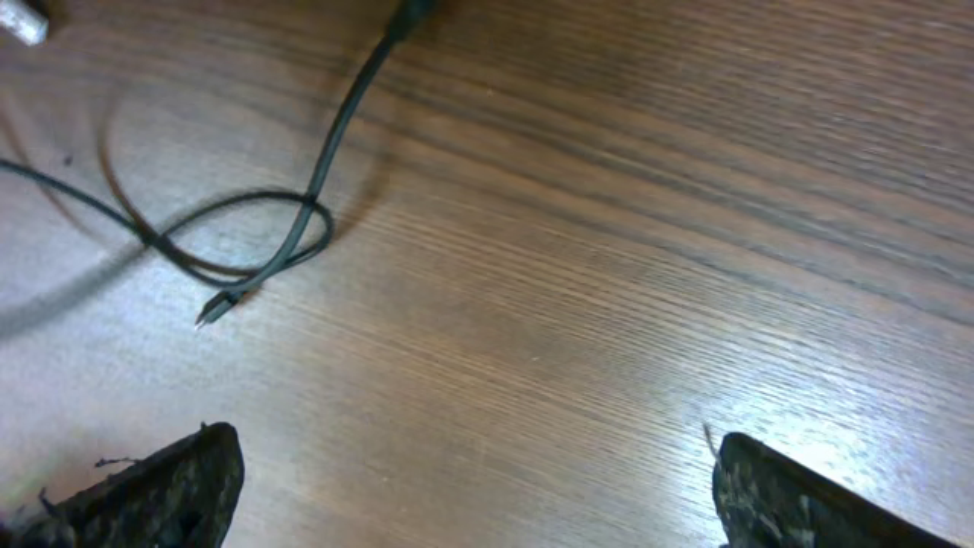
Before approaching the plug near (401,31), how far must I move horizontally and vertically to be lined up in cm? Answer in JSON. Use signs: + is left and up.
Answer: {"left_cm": 2.6, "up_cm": 7.6}
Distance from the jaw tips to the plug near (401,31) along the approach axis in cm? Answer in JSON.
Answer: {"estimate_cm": 9.6}
